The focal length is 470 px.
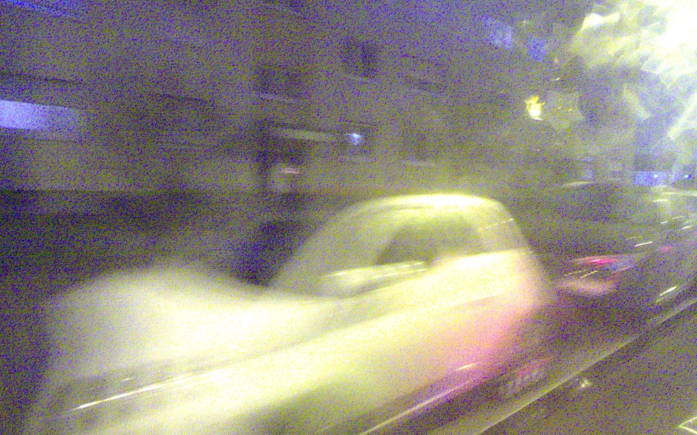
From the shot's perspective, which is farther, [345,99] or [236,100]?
[345,99]

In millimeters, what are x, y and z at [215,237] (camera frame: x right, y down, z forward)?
(-917, 132, 3180)

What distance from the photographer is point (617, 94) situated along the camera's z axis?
2992 cm

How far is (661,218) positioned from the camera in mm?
6062

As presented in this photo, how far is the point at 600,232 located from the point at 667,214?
146 centimetres

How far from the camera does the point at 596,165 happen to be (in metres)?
29.1

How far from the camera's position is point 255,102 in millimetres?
13744

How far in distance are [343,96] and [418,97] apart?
3815mm

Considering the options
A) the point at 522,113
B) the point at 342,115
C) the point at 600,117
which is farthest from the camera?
the point at 600,117

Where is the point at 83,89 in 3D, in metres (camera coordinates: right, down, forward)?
(-6.38, -2.96, 10.75)

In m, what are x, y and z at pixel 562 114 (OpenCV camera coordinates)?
(11.73, -5.51, 26.38)

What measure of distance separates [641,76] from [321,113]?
2675 centimetres

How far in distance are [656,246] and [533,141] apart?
20037 mm

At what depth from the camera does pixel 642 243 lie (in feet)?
20.2

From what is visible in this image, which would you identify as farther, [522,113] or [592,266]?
[522,113]

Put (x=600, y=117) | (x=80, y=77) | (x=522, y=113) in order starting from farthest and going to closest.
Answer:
(x=600, y=117) > (x=522, y=113) > (x=80, y=77)

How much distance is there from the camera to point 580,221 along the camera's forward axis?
18.4ft

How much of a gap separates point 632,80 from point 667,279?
102 ft

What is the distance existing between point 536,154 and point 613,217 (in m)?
19.7

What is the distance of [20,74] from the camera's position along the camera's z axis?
9986 mm

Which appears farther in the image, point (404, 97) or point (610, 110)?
point (610, 110)

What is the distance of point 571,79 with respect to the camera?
88.5 ft

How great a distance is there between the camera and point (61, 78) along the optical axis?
10516 millimetres
